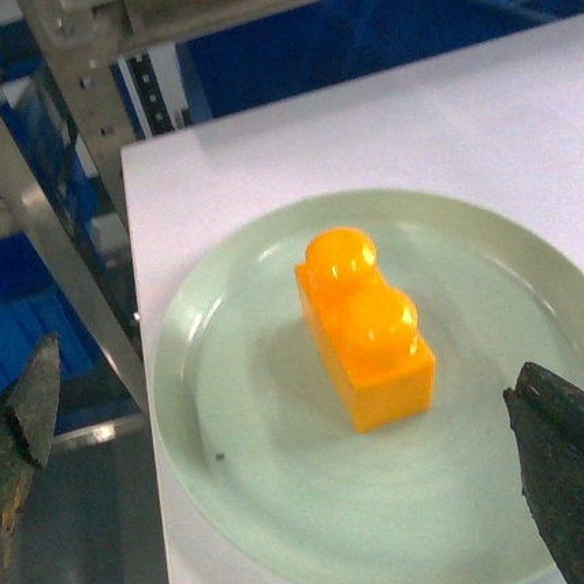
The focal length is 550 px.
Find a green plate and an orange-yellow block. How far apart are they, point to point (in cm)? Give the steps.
Green plate: at (410, 501), depth ≈ 19.7 cm
Orange-yellow block: at (379, 364), depth ≈ 18.9 cm
Gap in the image plane ≈ 5.3 cm
Depth gap = 19.7 - 18.9 = 0.8 cm
Straight-line distance = sqrt(gap in the image plane^2 + depth gap^2) = sqrt(5.3^2 + 0.8^2) = 5.4 cm
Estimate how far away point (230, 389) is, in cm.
24.2
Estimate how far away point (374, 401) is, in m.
0.200
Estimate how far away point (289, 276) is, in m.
0.277
